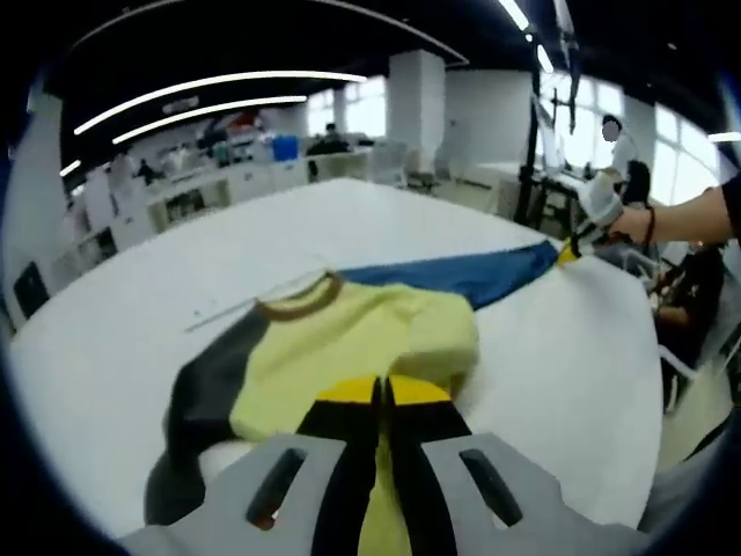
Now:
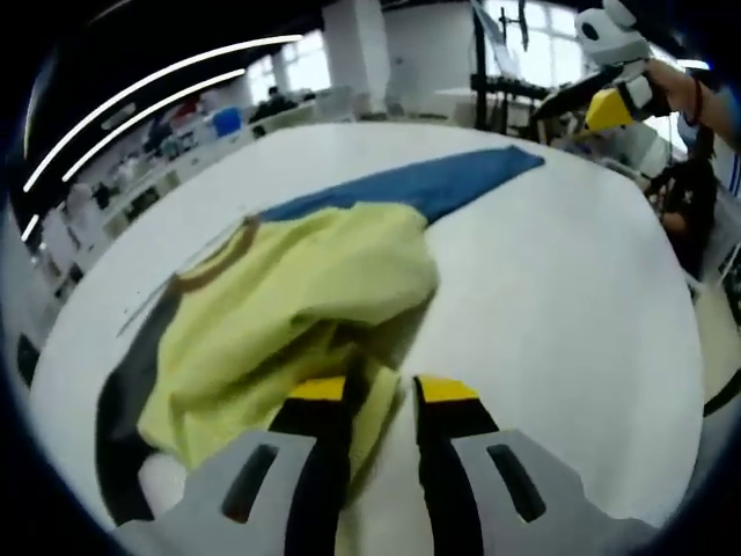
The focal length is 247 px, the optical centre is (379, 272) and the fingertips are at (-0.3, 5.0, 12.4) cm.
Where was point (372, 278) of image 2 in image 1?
[432, 347]
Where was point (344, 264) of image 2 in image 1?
[412, 334]
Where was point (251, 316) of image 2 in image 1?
[339, 359]
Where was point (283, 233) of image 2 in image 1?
[364, 295]
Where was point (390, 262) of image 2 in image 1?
[445, 337]
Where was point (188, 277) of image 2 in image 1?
[274, 307]
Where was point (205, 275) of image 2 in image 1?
[293, 311]
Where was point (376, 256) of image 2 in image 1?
[435, 331]
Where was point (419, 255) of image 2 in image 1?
[467, 333]
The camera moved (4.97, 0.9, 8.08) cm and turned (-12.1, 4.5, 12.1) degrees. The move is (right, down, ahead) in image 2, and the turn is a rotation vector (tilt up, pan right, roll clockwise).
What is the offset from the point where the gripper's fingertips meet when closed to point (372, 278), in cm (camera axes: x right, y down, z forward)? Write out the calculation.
In image 1: (432, 347)
Lens distortion: too large to triangulate
Depth ≈ 13.2 cm
Right of the camera = (x - centre x) * depth / focal length = (372 - 379) * 13.2 / 247 = -0.4 cm
Down from the camera = (y - centre y) * depth / focal length = (278 - 272) * 13.2 / 247 = 0.3 cm
From the fingertips = (right, down, depth) - fingertips = (-0.4, 0.3, 13.2) - (-0.3, 5.0, 12.4) = (-0.1, -4.7, 0.8) cm
Would the fingertips close on that exact spot? no
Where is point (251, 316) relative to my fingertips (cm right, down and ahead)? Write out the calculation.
In image 1: (339, 359)
Lens distortion: too large to triangulate
Depth ≈ 15.3 cm
Right of the camera ≈ -8.9 cm
Down from the camera ≈ 3.1 cm
From the fingertips = (right, down, depth) - fingertips = (-8.9, 3.1, 15.3) - (-0.3, 5.0, 12.4) = (-8.6, -1.9, 2.9) cm
Would the fingertips close on that exact spot? no
